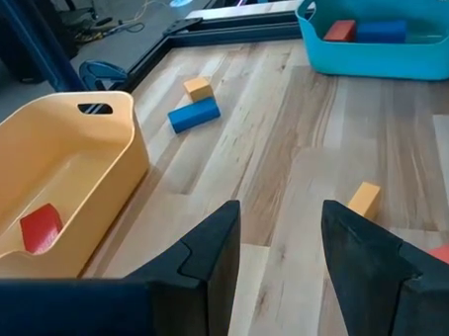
Say how far the tool tip is from the small orange block @ [199, 90]. Reply in plain English.
Answer: 32.2 centimetres away.
Estimate the vertical offset, in the gripper frame, from the end-effector axis to the red block @ [41, 223]. Reply in plain English.
Answer: The red block @ [41, 223] is 10.1 centimetres down.
gripper pushed 30 centimetres where it points... still short of the red block @ [41, 223]? Yes or no?
Answer: No.
Which direction and how far sideways to align the fingertips with the red block @ [41, 223]? Reply in plain English.
Answer: Just about 21.0 centimetres to the left.
